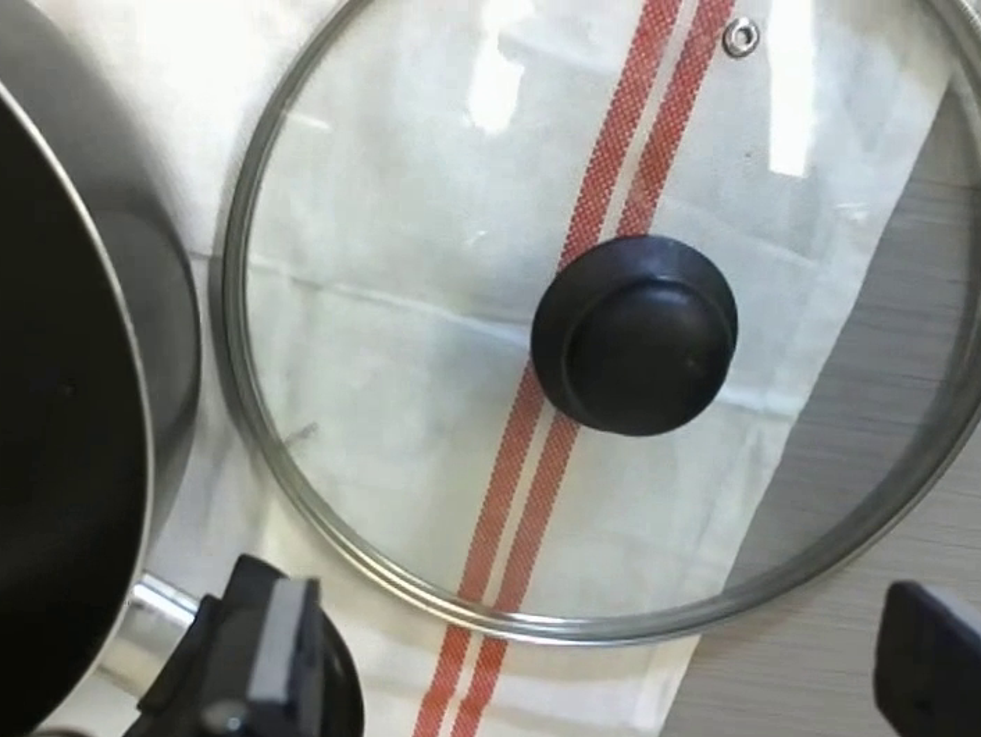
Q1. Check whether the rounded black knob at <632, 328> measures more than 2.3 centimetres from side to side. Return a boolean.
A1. True

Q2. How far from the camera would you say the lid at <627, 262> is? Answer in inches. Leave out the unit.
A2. 11.0

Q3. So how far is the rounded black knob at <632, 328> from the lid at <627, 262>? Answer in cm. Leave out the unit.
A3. 2.0

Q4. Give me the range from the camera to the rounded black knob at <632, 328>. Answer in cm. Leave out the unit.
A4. 27.6

